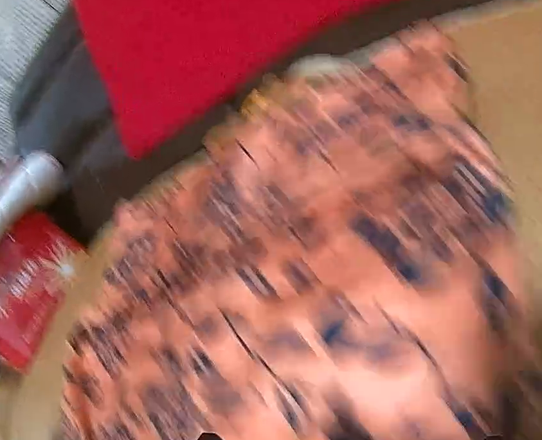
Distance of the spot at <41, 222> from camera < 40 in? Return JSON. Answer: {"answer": true}
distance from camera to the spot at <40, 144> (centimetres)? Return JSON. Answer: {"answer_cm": 93.5}
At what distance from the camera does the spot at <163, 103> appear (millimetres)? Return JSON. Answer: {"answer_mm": 679}
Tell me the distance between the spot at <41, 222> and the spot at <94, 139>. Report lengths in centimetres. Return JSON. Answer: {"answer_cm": 21.3}
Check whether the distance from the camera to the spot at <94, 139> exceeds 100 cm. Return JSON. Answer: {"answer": false}
